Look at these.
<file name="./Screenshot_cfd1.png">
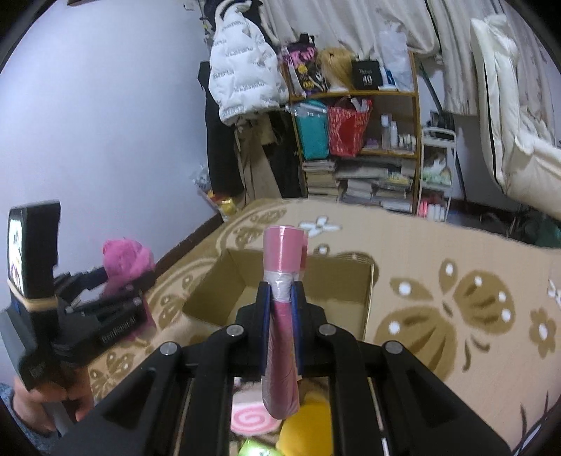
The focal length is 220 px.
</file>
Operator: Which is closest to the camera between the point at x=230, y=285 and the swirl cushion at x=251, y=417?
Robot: the swirl cushion at x=251, y=417
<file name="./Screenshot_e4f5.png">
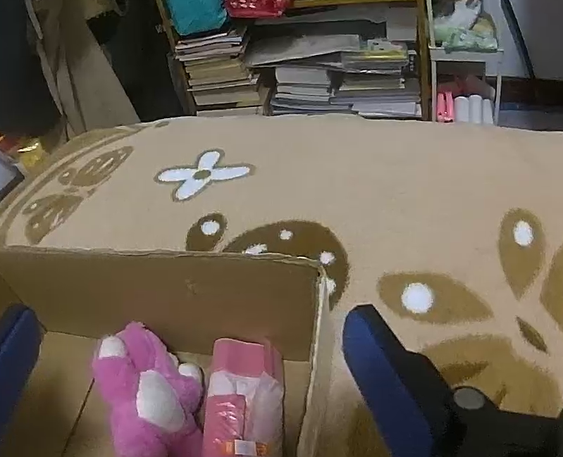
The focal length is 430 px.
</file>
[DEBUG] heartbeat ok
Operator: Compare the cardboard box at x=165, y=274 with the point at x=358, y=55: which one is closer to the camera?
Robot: the cardboard box at x=165, y=274
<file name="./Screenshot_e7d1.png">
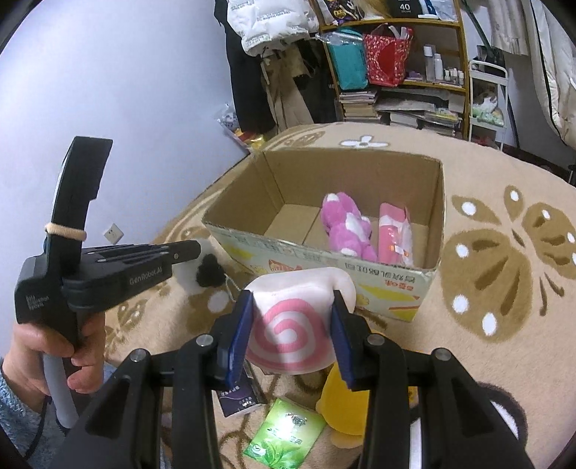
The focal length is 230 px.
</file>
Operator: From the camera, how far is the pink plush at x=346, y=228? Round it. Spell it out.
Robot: twenty-six centimetres
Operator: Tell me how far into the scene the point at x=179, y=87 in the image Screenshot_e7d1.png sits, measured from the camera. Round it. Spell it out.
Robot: ninety-four centimetres
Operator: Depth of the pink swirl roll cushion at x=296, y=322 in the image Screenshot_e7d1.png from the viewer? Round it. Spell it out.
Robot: eleven centimetres
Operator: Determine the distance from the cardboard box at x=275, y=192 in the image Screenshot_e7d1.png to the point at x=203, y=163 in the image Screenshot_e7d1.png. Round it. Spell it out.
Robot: one hundred five centimetres
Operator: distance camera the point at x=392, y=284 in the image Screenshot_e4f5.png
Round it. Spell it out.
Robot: thirty-four centimetres
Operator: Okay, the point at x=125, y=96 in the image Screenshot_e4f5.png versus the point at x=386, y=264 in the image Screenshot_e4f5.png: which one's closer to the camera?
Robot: the point at x=386, y=264 in the image Screenshot_e4f5.png
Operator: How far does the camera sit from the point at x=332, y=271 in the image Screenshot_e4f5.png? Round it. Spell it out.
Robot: thirty-five centimetres
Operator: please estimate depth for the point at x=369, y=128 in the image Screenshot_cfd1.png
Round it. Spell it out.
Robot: one hundred nine centimetres
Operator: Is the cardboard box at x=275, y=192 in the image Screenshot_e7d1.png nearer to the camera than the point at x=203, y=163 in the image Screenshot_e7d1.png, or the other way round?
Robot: the cardboard box at x=275, y=192 in the image Screenshot_e7d1.png
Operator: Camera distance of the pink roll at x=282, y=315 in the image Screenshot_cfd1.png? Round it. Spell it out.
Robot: eleven centimetres
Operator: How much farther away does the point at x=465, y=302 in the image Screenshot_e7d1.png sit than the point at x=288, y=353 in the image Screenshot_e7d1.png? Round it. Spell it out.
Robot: eight centimetres
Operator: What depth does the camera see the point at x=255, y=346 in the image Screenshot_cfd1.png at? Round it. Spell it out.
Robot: seven centimetres
